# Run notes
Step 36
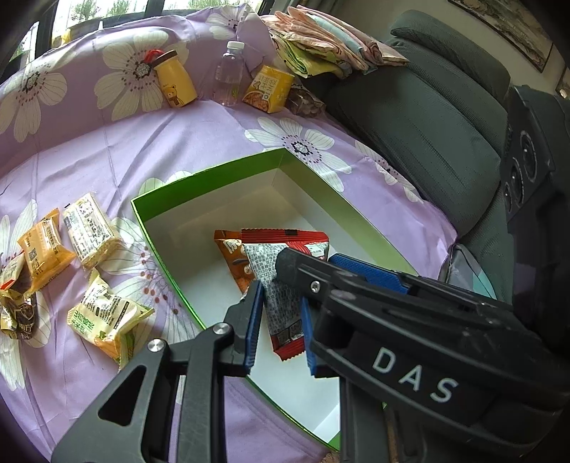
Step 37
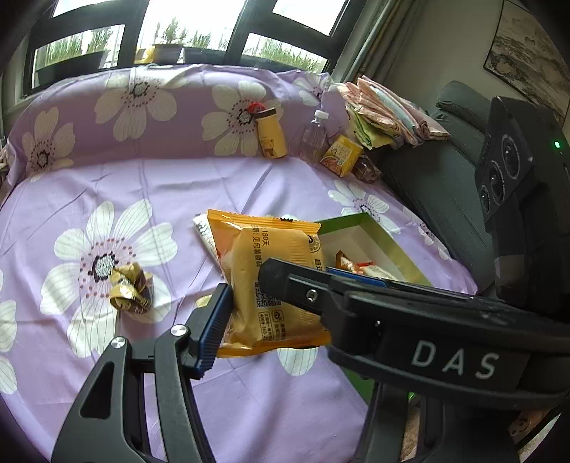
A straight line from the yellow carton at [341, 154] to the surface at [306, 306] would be 63.4 centimeters long.
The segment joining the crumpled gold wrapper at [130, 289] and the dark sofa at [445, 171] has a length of 97.9 centimeters.
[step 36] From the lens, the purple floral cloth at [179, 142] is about 31.6 centimeters away.
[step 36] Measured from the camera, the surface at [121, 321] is 13.9 centimeters away.
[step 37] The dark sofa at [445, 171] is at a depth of 66.9 centimeters.
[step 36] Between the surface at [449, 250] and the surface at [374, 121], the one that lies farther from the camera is the surface at [374, 121].
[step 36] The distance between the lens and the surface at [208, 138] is 35.0 centimeters.
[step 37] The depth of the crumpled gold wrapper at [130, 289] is 18.9 centimeters.
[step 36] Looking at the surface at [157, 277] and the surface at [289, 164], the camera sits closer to the surface at [157, 277].
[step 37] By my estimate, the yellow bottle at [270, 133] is 55.3 centimeters from the camera.
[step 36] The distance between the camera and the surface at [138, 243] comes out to 21.0 centimeters.
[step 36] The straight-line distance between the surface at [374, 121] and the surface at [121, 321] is 76.3 centimeters.
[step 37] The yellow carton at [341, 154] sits 63.3 centimeters from the camera.
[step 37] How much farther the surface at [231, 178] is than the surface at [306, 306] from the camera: 36.9 centimeters.
